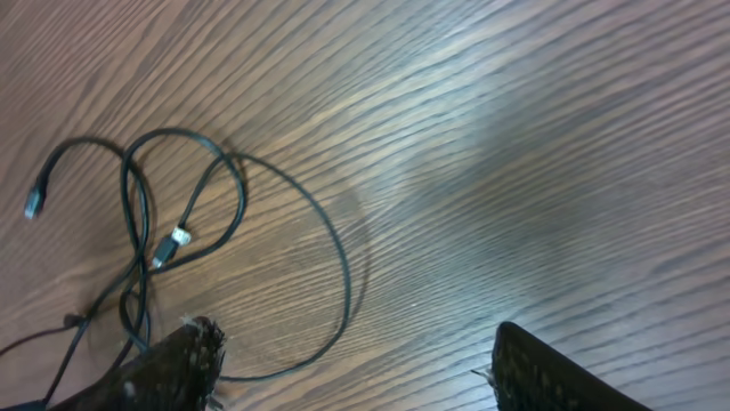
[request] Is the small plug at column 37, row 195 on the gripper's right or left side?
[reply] Left.
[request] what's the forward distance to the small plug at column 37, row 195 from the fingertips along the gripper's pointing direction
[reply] 22.8 centimeters.
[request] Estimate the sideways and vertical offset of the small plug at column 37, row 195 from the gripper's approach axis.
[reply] 29.3 centimeters left, 5.9 centimeters down.
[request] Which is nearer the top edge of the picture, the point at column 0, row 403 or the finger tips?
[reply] The finger tips.
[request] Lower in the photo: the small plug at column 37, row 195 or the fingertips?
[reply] The fingertips.
